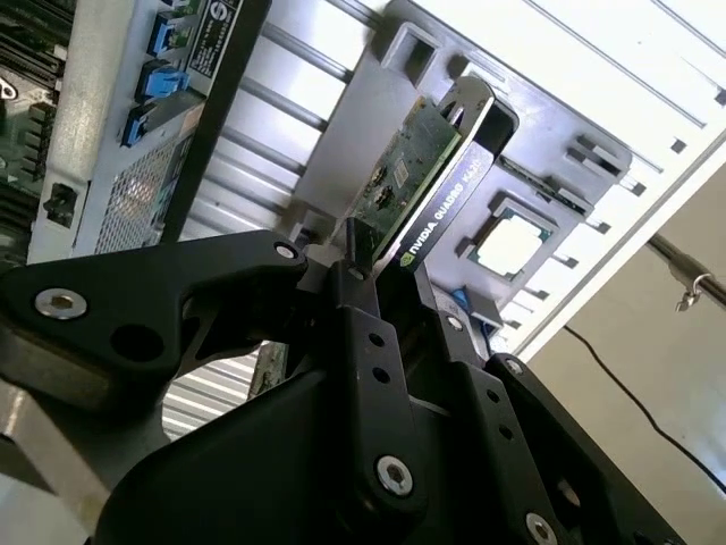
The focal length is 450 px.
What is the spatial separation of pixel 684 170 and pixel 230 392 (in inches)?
18.40

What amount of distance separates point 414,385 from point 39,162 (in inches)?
13.70

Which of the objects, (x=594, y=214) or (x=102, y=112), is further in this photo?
(x=594, y=214)

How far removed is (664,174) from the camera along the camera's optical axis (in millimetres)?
354

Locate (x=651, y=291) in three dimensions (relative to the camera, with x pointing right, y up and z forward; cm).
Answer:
(93.4, -6.3, 143.3)

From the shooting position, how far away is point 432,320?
120 mm

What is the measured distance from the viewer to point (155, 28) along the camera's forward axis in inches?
6.68

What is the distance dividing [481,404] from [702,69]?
1.177ft

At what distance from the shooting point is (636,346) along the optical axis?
155.8 centimetres

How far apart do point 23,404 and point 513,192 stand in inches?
13.62

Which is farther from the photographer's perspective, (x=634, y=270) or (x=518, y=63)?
(x=634, y=270)

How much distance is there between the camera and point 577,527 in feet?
0.274

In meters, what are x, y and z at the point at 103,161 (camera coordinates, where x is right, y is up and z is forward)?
(-0.106, 0.045, 0.183)

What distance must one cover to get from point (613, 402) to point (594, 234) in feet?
5.354

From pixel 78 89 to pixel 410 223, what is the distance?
132 millimetres

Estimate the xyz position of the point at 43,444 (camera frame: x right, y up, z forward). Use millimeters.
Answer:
(-44, -24, 62)

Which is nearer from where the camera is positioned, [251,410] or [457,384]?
[251,410]

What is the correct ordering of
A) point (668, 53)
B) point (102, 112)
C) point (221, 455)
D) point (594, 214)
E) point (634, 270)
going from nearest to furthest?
point (221, 455) → point (102, 112) → point (668, 53) → point (594, 214) → point (634, 270)

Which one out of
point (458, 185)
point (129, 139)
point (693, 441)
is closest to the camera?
point (458, 185)

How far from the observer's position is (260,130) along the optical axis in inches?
13.25

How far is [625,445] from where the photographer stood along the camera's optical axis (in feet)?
6.082

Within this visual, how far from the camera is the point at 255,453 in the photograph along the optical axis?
64mm

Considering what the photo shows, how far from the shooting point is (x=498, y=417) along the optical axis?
0.086 metres
